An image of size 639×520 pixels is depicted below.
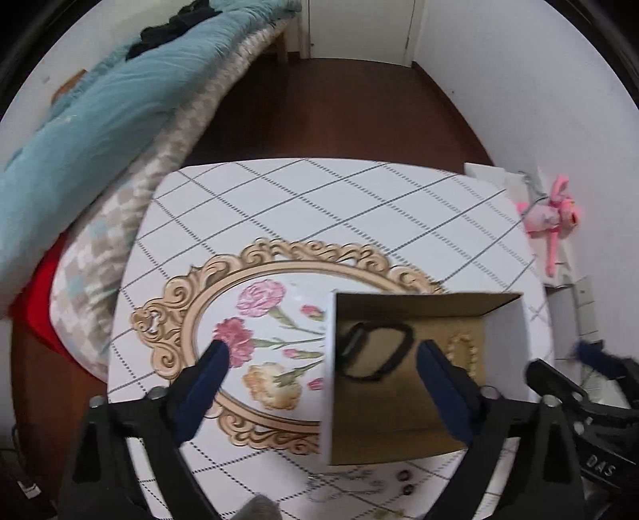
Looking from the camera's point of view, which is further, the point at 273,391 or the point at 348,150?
the point at 348,150

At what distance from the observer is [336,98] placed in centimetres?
113.7

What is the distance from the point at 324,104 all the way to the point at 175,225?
3.955ft

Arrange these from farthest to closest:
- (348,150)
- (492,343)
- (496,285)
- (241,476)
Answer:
(348,150) → (496,285) → (492,343) → (241,476)

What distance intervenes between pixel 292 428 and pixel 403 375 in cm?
11.3

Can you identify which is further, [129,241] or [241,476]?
[129,241]

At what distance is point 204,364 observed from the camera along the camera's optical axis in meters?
0.085

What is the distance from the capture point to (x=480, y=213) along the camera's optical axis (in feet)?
0.926

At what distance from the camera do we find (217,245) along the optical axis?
25.6 cm

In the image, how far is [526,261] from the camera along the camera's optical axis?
25.5 centimetres

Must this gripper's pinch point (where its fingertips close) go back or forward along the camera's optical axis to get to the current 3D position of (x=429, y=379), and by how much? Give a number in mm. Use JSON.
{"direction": "back", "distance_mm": 38}

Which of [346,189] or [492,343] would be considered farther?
[346,189]

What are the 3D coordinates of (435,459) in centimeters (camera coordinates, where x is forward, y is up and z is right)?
(17.0, -18.5, 11.2)

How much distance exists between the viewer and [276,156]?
929 millimetres

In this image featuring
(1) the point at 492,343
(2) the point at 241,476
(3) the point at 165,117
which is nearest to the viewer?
(2) the point at 241,476

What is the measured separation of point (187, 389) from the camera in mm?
70

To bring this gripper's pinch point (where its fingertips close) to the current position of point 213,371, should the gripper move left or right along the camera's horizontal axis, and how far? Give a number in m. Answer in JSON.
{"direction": "left", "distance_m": 0.044}

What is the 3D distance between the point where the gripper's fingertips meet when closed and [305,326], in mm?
97

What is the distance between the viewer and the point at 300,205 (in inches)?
10.93

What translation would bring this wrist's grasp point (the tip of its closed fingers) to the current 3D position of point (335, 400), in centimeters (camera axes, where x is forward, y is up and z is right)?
(6.5, -7.8, 1.3)

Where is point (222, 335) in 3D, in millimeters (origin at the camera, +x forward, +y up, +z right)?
(219, -61, -96)

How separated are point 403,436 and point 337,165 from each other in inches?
12.53

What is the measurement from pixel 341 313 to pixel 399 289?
0.246ft

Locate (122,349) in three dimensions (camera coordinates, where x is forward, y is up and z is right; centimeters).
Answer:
(20.4, -8.9, -23.2)

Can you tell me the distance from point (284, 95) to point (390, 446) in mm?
1546

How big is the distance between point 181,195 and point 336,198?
211 millimetres

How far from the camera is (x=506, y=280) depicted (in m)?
0.244
